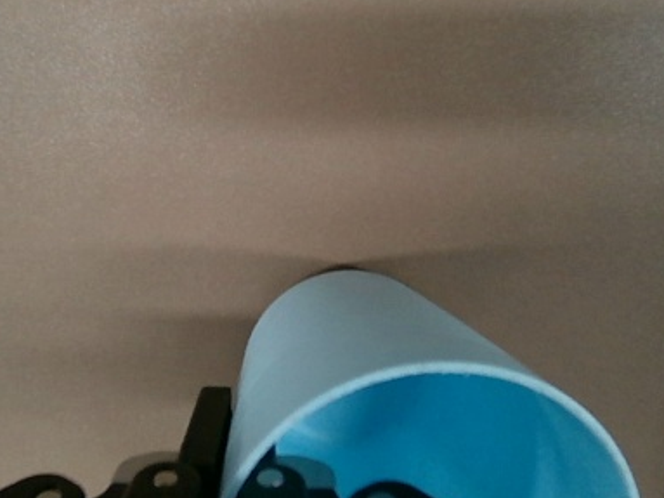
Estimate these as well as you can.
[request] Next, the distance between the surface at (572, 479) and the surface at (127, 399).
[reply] About 12.3 cm.
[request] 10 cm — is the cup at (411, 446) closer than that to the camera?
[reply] No
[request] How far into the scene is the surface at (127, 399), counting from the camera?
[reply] I'd say 20.0 cm.
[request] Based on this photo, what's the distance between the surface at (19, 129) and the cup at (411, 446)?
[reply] Close to 14.2 cm.
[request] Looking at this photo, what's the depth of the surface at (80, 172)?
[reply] Depth: 18.2 cm.
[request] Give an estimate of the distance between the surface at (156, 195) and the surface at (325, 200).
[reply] Estimated: 4.7 cm.
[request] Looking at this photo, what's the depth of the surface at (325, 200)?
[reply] Close to 18.6 cm.
